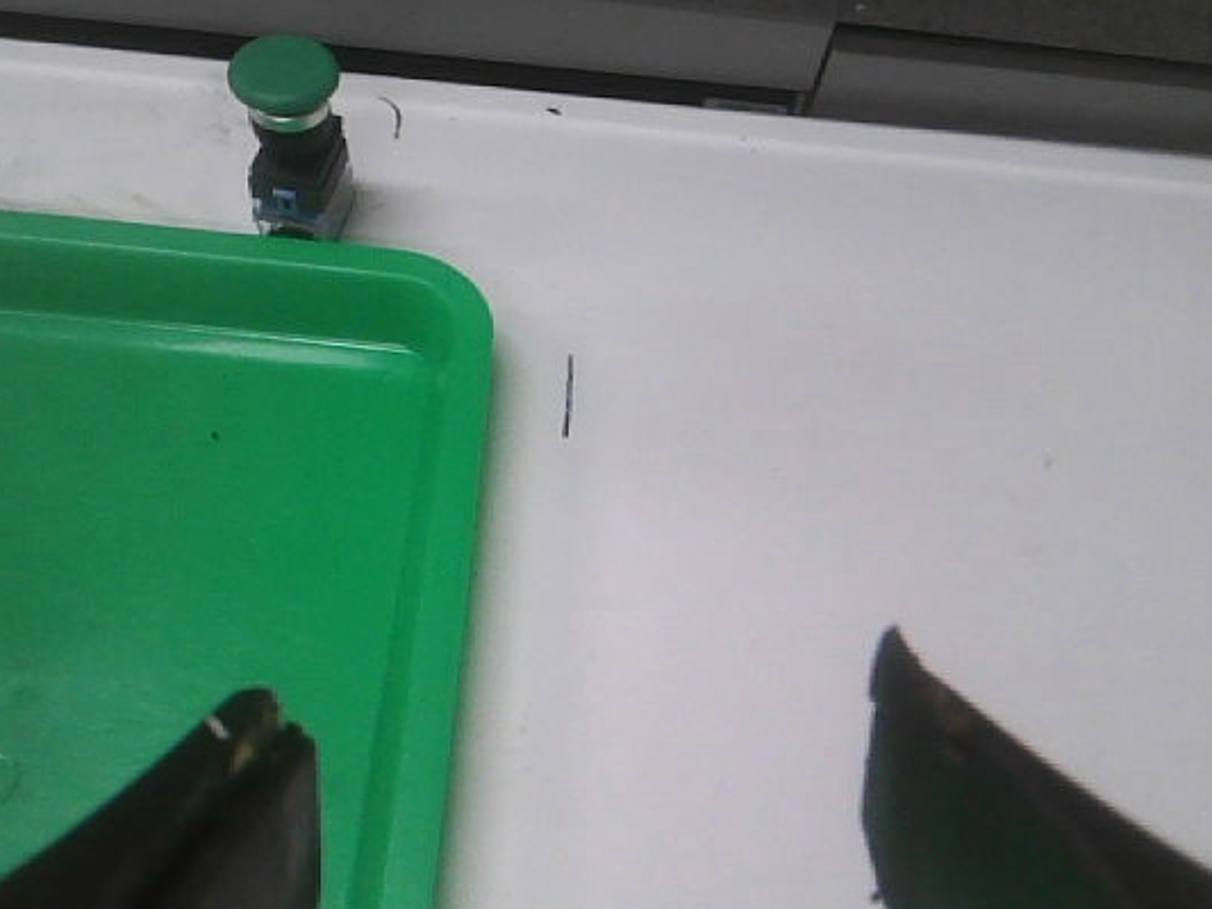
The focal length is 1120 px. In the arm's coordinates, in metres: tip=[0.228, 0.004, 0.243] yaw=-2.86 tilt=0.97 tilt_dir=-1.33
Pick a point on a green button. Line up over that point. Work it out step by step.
Green button: at (283, 76)
Going straight down, the gripper lands: below the image
Offset right in the image ≈ -0.092 m
Offset up in the image ≈ 0.288 m
Image right, in the arm's axes = (cos(yaw), sin(yaw)) = (cos(-2.86), sin(-2.86)) = (-0.961, -0.278)
Image up, in the arm's axes = (-sin(yaw), cos(yaw)) = (0.278, -0.961)
Move = offset right * image right + offset up * image up = -0.092 * (-0.961, -0.278) + 0.288 * (0.278, -0.961) = (0.168, -0.251) m
New position = tip + move = (0.228, 0.004) + (0.168, -0.251) = (0.396, -0.247) m
Length of the move = sqrt(0.168^2 + (-0.251)^2) = 0.302 m
Lined up to begin with (within 0.02 m)? 0.302 >= 0.02, so no
